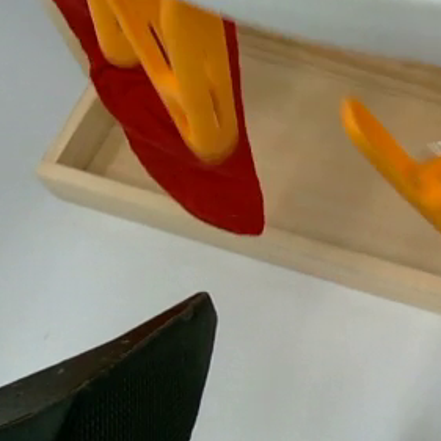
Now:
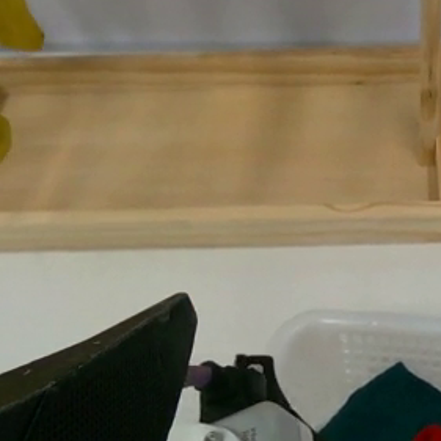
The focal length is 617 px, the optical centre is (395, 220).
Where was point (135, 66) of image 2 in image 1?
[329, 51]
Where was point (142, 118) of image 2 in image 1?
[319, 109]
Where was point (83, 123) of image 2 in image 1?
[257, 96]
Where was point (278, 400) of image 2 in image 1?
moved
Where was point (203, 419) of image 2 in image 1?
out of view
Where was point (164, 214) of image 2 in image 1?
[333, 252]
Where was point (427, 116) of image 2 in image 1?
out of view
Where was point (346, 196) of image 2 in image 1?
out of view
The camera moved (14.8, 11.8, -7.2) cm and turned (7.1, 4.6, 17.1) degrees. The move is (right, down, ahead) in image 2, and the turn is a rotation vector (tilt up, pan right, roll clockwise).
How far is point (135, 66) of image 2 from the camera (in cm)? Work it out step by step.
In image 1: (329, 51)
Lens distortion: small
Corrected for the turn = (329, 51) rotated by (-7.1, -4.6, -17.1) degrees = (246, 162)
Disparity in x = 246 - 135 = 111 px
Pixels from centre = 246 - 395 = -149 px
Depth = (focal length * move right - pixels from centre * move ahead) / disparity = (617 * 14.8 - (-149) * (-7.2)) / 111 = (9131.6 - 1072.8) / 111 = 8058.8 / 111 = 72.6 cm
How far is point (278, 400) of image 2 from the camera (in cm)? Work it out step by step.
In image 1: it moved, so can't triangulate
Estimated depth: about 21.8 cm
